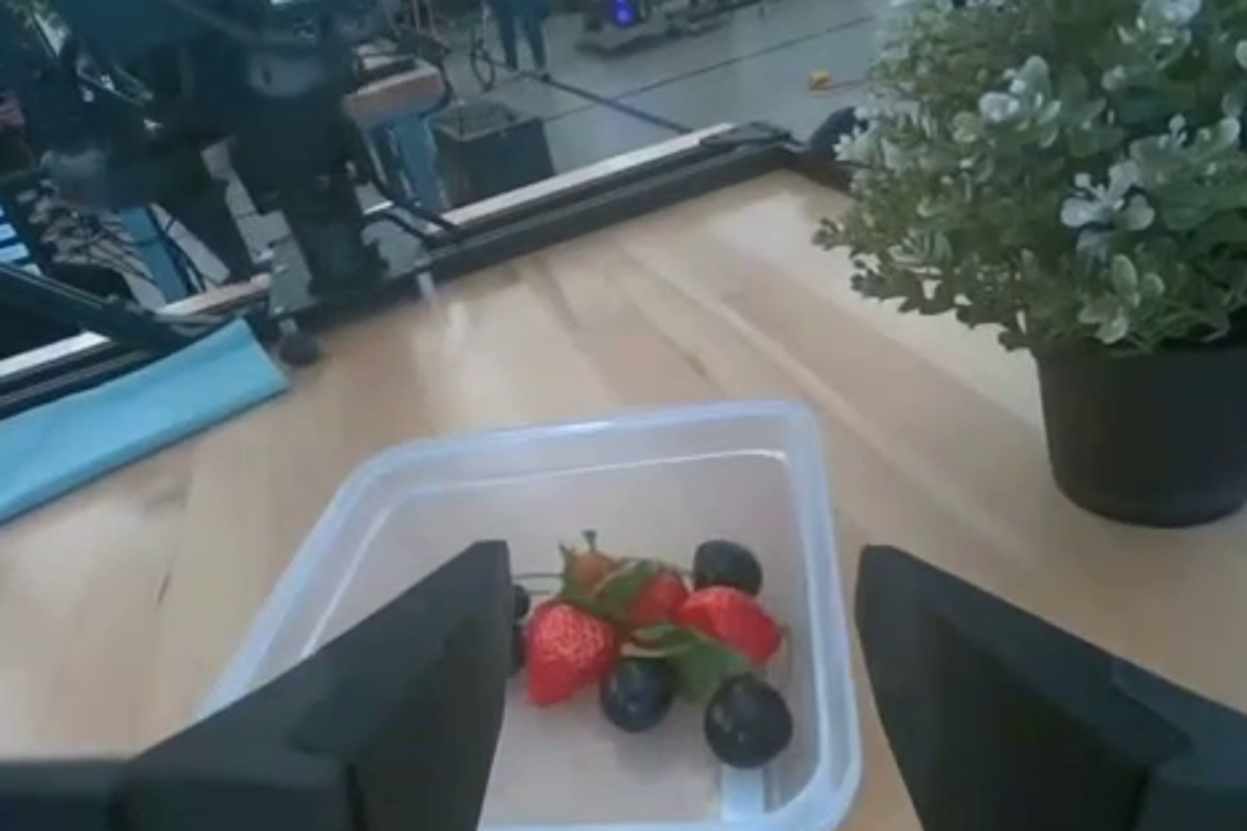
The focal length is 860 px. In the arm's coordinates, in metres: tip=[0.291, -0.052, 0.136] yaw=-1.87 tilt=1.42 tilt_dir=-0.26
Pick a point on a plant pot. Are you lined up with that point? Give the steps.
Plant pot: pixel (1168, 415)
Going straight down, the gripper lands: below the picture
Offset right in the picture ≈ 0.143 m
Offset up in the picture ≈ 0.148 m
Picture right, in the arm's axes = (cos(yaw), sin(yaw)) = (cos(-1.87), sin(-1.87)) = (-0.295, -0.956)
Picture up, in the arm's axes = (-sin(yaw), cos(yaw)) = (0.956, -0.295)
Move = offset right · picture right + offset up · picture up = 0.143 · (-0.295, -0.956) + 0.148 · (0.956, -0.295) = (0.099, -0.180) m
Goal = tip + move = (0.291, -0.052) + (0.099, -0.180) = (0.390, -0.232) m
Distance to move = √(0.099² + (-0.180)²) = 0.205 m
Lined up (within 0.02 m)? 0.205 ≥ 0.02, so no
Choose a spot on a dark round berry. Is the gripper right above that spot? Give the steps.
Dark round berry: pixel (724, 562)
Going straight down, the gripper lands: below the picture
Offset right in the picture ≈ 0.000 m
Offset up in the picture ≈ 0.166 m
Picture right, in the arm's axes = (cos(yaw), sin(yaw)) = (cos(-1.87), sin(-1.87)) = (-0.295, -0.956)
Picture up, in the arm's axes = (-sin(yaw), cos(yaw)) = (0.956, -0.295)
Move = offset right · picture right + offset up · picture up = 0.000 · (-0.295, -0.956) + 0.166 · (0.956, -0.295) = (0.159, -0.049) m
Goal = tip + move = (0.291, -0.052) + (0.159, -0.049) = (0.450, -0.101) m
Distance to move = √(0.159² + (-0.049)²) = 0.166 m
Lined up (within 0.02 m)? 0.166 ≥ 0.02, so no
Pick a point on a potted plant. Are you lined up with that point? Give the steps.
Potted plant: pixel (1157, 161)
Going straight down, the gripper lands: below the picture
Offset right in the picture ≈ 0.119 m
Offset up in the picture ≈ 0.119 m
Picture right, in the arm's axes = (cos(yaw), sin(yaw)) = (cos(-1.87), sin(-1.87)) = (-0.295, -0.956)
Picture up, in the arm's axes = (-sin(yaw), cos(yaw)) = (0.956, -0.295)
Move = offset right · picture right + offset up · picture up = 0.119 · (-0.295, -0.956) + 0.119 · (0.956, -0.295) = (0.079, -0.149) m
Goal = tip + move = (0.291, -0.052) + (0.079, -0.149) = (0.370, -0.201) m
Distance to move = √(0.079² + (-0.149)²) = 0.169 m
Lined up (within 0.02 m)? 0.169 ≥ 0.02, so no
